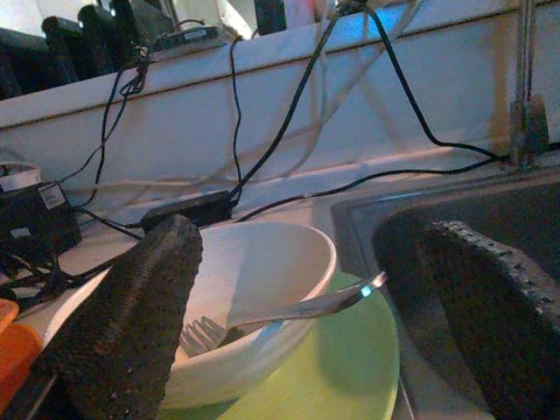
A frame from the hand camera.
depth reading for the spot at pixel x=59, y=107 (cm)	51.8
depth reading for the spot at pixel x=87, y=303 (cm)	6.5
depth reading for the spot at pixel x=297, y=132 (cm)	51.5
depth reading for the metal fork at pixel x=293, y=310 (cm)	14.0
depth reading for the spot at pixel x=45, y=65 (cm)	57.8
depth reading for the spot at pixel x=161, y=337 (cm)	7.3
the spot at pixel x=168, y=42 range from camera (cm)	44.3
